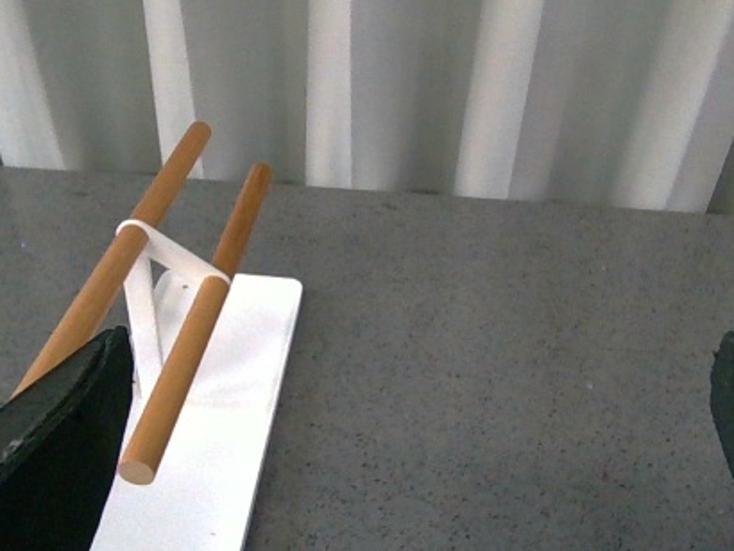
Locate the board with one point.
[210, 487]
